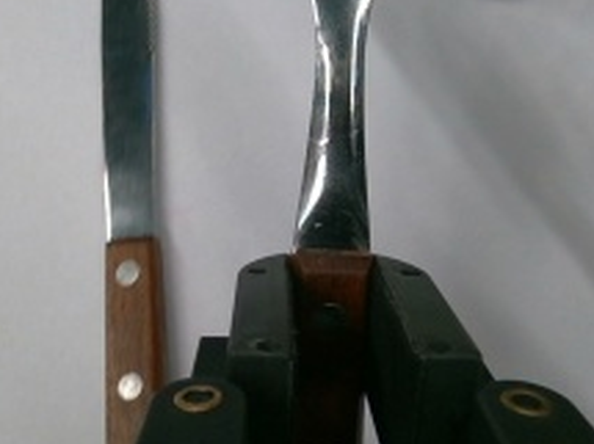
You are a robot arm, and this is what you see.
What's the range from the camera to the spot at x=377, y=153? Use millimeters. 157 mm, roughly.
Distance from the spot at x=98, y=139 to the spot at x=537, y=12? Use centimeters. Somewhere around 12.1 cm.
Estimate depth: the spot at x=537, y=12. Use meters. The depth is 0.164 m.
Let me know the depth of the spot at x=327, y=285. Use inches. It's about 3.7 in away.
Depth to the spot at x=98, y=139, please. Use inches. I'd say 6.3 in.
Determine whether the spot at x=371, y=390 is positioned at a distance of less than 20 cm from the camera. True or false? true
